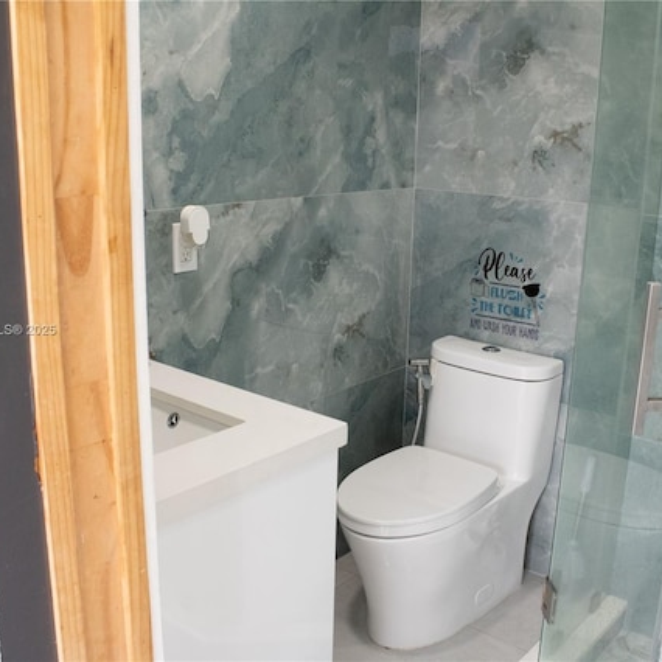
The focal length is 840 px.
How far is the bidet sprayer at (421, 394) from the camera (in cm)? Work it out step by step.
Opposite edges: (416, 358), (418, 443)
Physical size ≈ 27.9 cm
Size in pixels = √((418 − 416)² + (443 − 358)²) = 85 px
Depth = focal length × physical size / size in pixels = 840 × 27.9 / 85 = 275.7 cm
